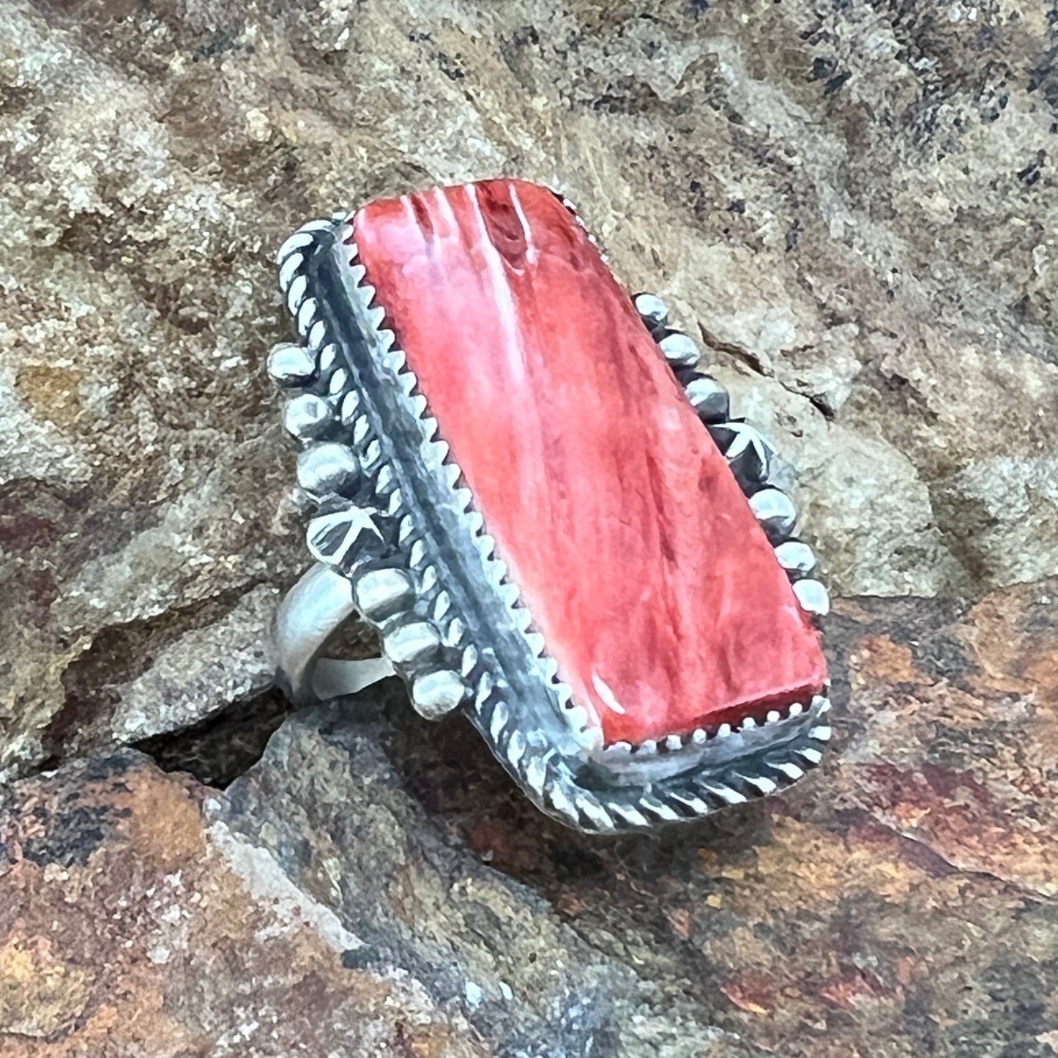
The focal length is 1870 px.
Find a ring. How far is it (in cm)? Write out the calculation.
Pixel: (544, 513)
Endpoints: (337, 217), (739, 799)
Size in the image = sqrt((739 - 337)^2 + (799 - 217)^2) = 707 px
Actual size ≈ 3.4 cm
Distance from the camera = focal length * actual size / size in the image = 1870 * 3.4 / 707 = 9.0 cm
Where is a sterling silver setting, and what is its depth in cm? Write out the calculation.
Pixel: (463, 581)
Endpoints: (272, 352), (720, 805)
Size in the image = sqrt((720 - 272)^2 + (805 - 352)^2) = 637 px
Actual size ≈ 3.1 cm
Distance from the camera = focal length * actual size / size in the image = 1870 * 3.1 / 637 = 9.1 cm
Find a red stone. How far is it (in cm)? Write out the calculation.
Pixel: (587, 463)
Endpoints: (427, 192), (739, 717)
Size in the image = sqrt((739 - 427)^2 + (717 - 192)^2) = 611 px
Actual size ≈ 3.0 cm
Distance from the camera = focal length * actual size / size in the image = 1870 * 3.0 / 611 = 9.2 cm
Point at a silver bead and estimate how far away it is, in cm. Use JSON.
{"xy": [344, 535], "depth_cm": 9.0}
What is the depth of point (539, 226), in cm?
9.4
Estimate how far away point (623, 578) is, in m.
0.088
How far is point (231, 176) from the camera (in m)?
0.098
